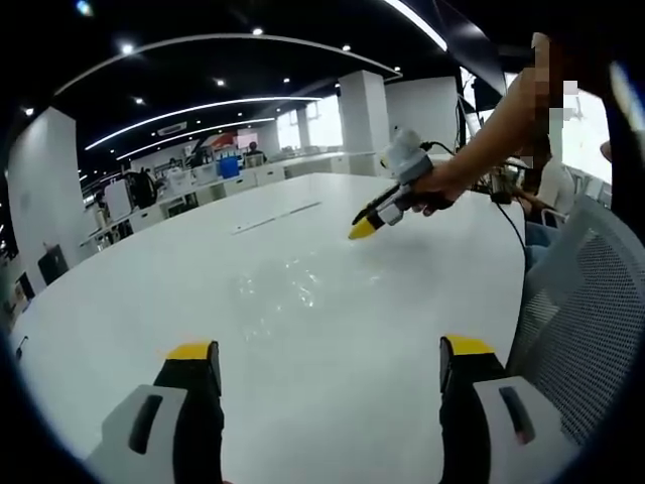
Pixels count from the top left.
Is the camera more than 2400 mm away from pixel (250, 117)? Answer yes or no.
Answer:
Yes
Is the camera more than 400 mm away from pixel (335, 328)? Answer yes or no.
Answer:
No
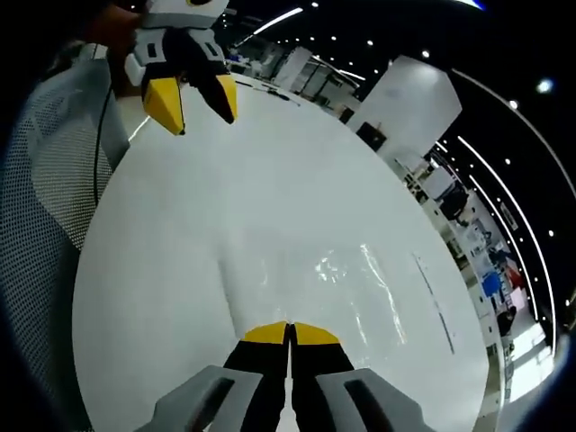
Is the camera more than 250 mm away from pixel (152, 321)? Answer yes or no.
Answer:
No
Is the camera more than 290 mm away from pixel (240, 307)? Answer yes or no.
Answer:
No
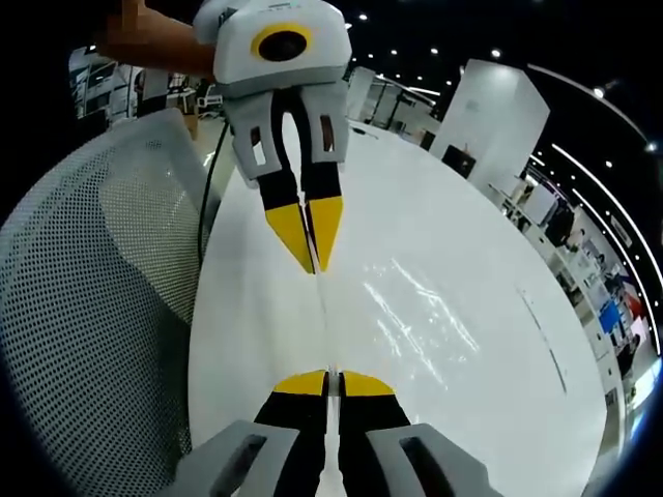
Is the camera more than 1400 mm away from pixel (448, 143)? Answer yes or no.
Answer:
Yes
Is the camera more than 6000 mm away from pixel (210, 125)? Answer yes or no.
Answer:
No
